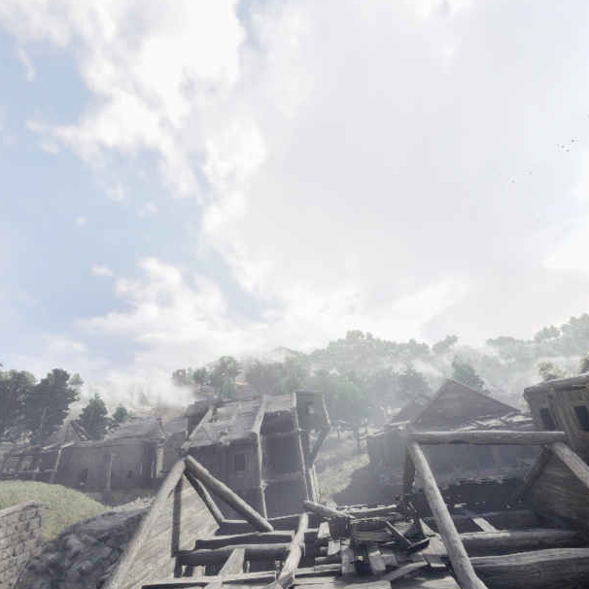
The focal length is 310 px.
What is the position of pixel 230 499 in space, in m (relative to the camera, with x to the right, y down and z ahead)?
(-2.61, 8.50, 12.87)

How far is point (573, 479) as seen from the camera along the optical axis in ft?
32.5

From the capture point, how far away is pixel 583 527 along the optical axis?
9.61 meters

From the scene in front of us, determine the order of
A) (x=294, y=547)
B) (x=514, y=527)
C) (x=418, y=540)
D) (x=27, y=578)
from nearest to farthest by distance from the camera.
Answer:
(x=418, y=540) < (x=294, y=547) < (x=514, y=527) < (x=27, y=578)

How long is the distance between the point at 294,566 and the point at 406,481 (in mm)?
5855

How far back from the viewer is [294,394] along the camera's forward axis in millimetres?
25734

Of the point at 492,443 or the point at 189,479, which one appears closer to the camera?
the point at 492,443

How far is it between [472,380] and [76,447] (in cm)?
5423

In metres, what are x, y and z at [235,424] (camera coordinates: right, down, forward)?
(-4.25, 9.56, 22.68)

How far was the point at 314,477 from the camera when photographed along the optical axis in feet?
84.9

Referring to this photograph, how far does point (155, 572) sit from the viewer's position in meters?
10.2

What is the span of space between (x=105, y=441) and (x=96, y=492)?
830cm

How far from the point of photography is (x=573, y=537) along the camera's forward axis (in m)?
9.66

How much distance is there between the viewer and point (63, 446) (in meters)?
41.2

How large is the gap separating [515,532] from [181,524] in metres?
11.9

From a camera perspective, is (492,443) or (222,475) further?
(222,475)

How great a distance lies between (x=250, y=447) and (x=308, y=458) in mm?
7305

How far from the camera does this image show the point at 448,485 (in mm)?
13003

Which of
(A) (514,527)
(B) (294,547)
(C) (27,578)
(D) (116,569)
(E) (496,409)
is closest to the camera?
(D) (116,569)

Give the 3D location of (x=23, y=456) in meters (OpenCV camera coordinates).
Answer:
(-34.82, 21.09, 40.61)

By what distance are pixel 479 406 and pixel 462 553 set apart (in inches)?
781

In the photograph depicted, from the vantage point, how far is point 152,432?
151ft

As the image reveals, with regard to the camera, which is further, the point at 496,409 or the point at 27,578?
the point at 496,409
